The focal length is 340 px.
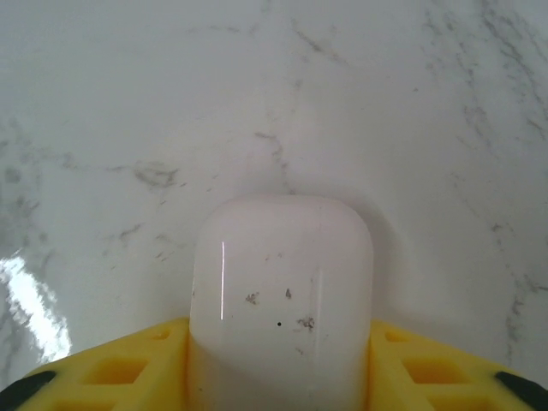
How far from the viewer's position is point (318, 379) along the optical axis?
74mm

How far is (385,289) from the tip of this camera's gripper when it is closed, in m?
0.036

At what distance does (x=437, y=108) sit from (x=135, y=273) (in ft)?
0.367

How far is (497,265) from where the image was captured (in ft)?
0.341

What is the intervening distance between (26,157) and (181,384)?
0.284 feet

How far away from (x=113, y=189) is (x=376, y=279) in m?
0.085

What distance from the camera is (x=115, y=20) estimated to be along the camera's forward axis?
11.9cm

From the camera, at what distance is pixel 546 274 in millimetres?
104

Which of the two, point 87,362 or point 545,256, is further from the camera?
point 545,256

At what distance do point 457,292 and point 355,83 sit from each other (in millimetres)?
75

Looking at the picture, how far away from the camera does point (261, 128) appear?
0.111 m

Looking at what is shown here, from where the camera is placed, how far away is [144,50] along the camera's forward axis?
4.58 inches

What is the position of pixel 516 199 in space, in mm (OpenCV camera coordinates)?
(79, -3, 109)

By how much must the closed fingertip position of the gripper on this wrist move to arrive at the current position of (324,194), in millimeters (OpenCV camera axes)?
(16, -40, 14)

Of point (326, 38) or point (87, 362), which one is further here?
point (326, 38)

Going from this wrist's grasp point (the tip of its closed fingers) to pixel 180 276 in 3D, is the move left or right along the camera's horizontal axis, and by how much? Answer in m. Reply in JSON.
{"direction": "left", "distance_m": 0.028}

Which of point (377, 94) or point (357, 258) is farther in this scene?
point (377, 94)

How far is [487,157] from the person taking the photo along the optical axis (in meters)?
0.112

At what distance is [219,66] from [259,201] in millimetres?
58

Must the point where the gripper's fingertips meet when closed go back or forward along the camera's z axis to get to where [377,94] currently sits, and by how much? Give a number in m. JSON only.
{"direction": "forward", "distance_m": 0.023}

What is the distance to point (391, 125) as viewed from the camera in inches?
4.46

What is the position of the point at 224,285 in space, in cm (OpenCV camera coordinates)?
(-1.1, 1.8, 7.8)

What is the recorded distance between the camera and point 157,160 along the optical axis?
0.352 feet

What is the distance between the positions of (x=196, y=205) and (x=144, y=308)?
0.034m

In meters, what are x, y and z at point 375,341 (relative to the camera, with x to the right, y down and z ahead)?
(0.023, 0.031, 0.077)

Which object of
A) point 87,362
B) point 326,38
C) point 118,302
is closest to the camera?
point 87,362

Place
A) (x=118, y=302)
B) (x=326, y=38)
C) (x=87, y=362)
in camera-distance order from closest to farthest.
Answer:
(x=87, y=362) < (x=118, y=302) < (x=326, y=38)
